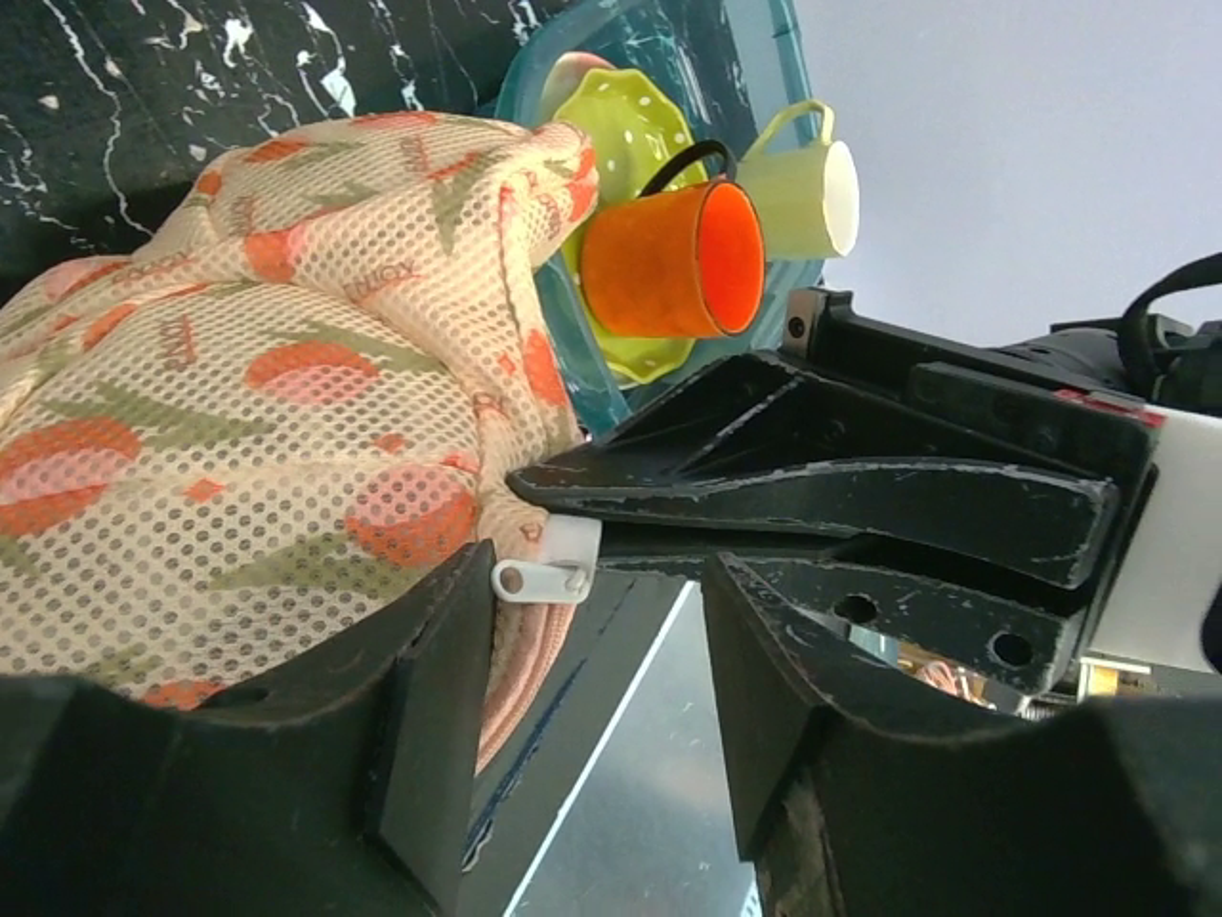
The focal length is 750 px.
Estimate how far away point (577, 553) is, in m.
0.156
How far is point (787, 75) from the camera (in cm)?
57.6
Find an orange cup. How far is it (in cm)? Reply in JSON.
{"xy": [673, 262], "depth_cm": 41.1}
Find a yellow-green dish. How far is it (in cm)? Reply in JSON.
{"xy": [638, 128], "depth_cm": 49.7}
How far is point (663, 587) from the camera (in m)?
0.578
